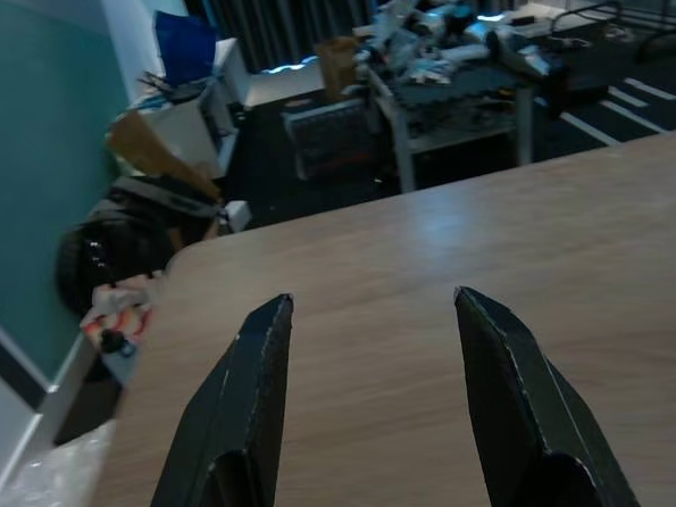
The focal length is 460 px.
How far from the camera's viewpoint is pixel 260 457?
0.070 metres

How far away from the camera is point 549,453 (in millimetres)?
65

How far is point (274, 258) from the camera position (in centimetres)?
35.1

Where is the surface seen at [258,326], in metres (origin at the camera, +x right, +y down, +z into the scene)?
(-0.015, 0.014, 0.090)

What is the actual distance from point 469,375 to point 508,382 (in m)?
0.023

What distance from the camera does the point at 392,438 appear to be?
20.6cm

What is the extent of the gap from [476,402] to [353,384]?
0.485 feet

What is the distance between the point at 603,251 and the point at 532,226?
0.159ft

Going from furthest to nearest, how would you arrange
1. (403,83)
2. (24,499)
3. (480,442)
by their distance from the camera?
(403,83) → (24,499) → (480,442)

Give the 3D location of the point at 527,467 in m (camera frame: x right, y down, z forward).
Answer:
(0.028, 0.032, 0.069)

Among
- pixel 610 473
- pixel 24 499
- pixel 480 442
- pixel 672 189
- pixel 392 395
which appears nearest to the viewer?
pixel 610 473

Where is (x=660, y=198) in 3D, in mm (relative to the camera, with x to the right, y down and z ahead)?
(215, -37, 306)

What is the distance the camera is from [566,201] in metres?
0.326

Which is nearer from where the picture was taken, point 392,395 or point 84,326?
point 392,395

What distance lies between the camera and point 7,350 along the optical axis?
111.3 cm

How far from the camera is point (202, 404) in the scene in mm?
74

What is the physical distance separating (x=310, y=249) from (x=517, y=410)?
0.926 ft

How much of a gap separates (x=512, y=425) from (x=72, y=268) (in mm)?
1420

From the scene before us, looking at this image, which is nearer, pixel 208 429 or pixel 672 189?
pixel 208 429

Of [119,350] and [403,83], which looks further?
[403,83]

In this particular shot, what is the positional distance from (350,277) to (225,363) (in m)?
0.231

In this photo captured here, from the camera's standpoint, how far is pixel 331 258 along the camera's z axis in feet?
1.095

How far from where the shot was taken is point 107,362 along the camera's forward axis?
1137mm
